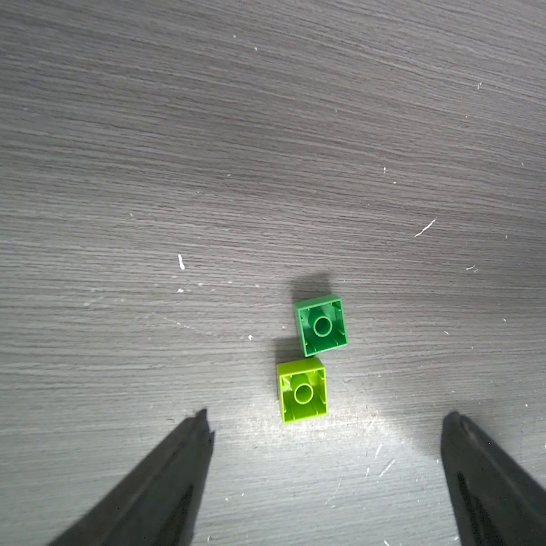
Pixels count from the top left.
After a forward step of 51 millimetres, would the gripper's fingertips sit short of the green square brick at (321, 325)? yes
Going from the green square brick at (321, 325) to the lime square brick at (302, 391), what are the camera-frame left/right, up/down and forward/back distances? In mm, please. left 13 millimetres, down 43 millimetres, back 4 millimetres
